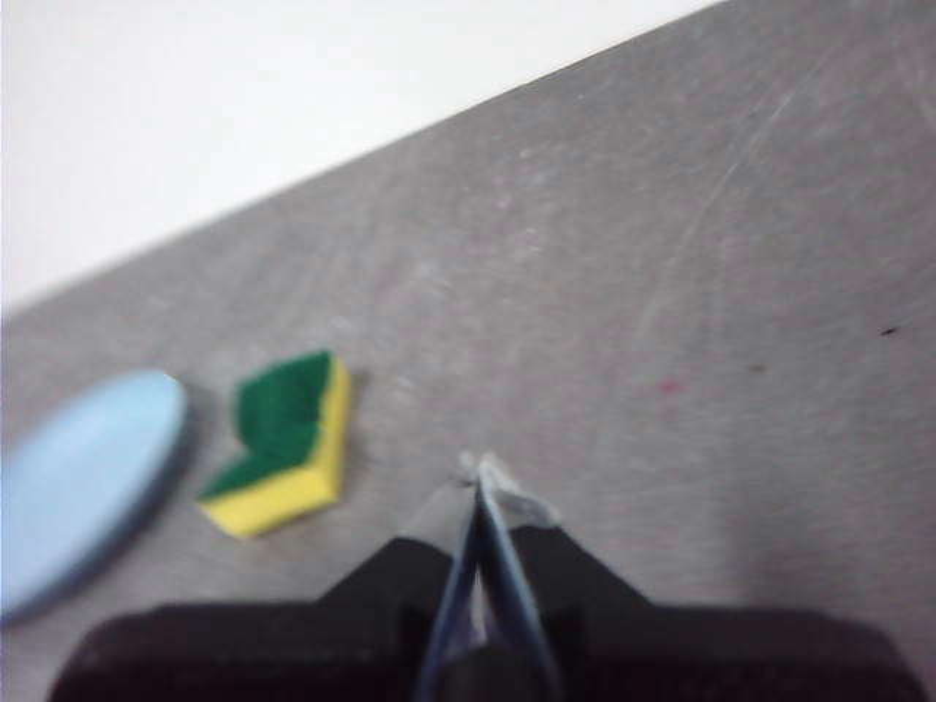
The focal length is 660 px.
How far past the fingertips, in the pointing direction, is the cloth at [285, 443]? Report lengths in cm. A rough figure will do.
18 cm

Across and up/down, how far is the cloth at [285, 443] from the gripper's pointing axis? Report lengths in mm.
left by 99 mm, down by 95 mm

